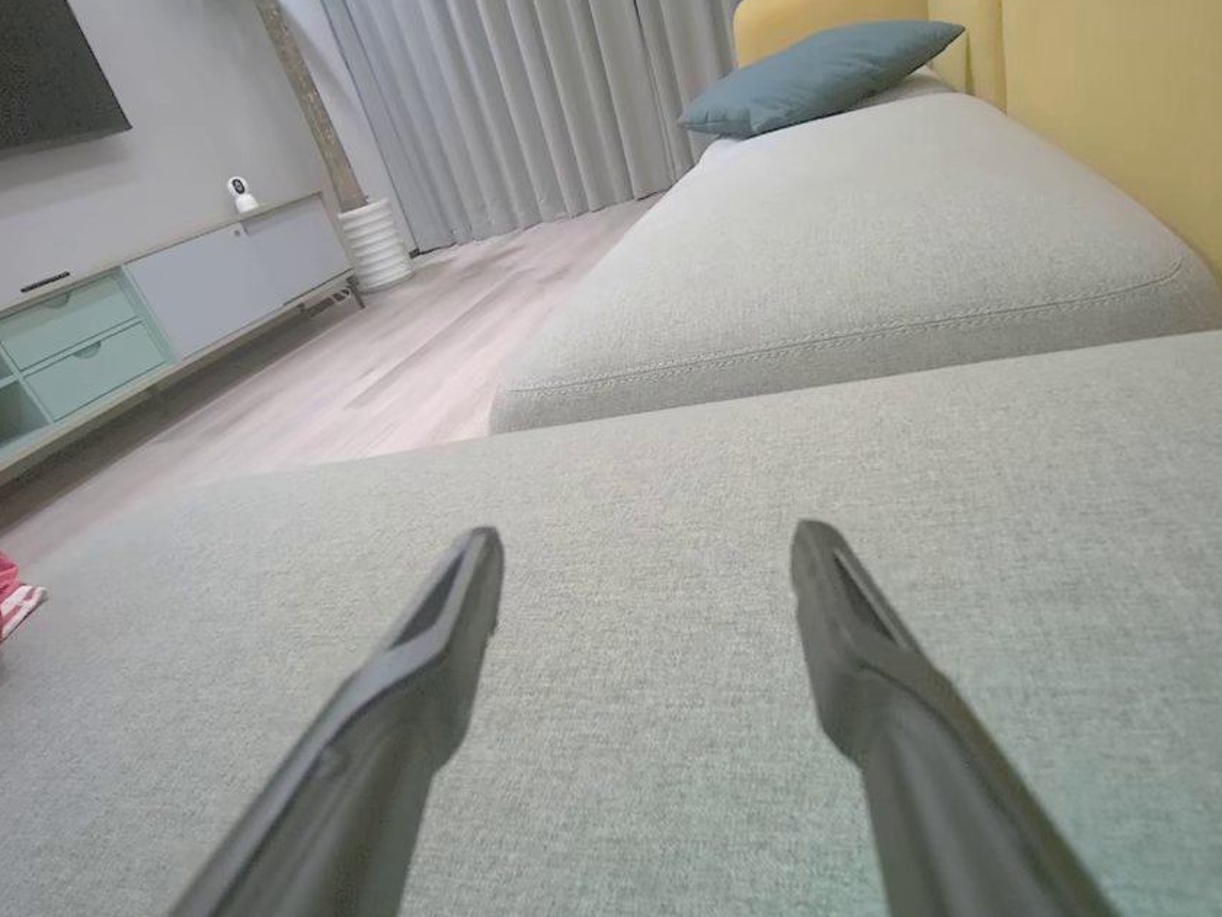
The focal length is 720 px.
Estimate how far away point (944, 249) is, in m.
0.52
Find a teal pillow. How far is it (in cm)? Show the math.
Location: (793, 88)
Opposite edges: (699, 132), (938, 22)
Apparent size = √((938 − 699)² + (132 − 22)²) = 263 px
True size ≈ 53.1 cm
Depth = focal length × true size / apparent size = 720 × 53.1 / 263 = 145.4 cm
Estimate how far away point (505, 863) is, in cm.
16.1
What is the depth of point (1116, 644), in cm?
16.3
